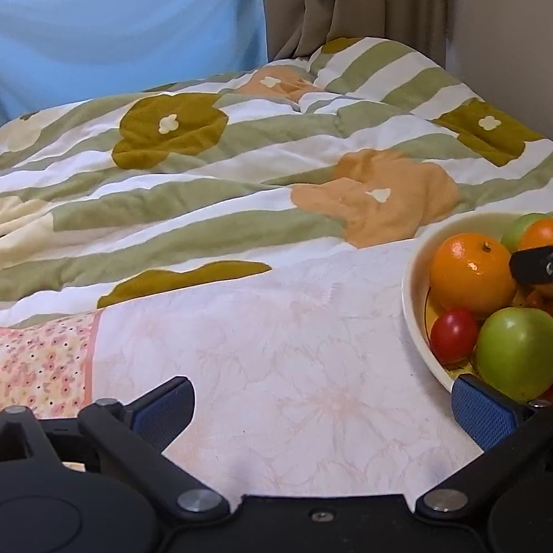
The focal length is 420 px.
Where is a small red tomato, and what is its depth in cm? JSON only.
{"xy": [455, 331], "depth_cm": 24.1}
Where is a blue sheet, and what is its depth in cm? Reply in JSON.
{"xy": [138, 4], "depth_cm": 98.2}
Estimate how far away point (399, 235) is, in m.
0.614
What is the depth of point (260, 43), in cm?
123.4
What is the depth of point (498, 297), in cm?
24.9
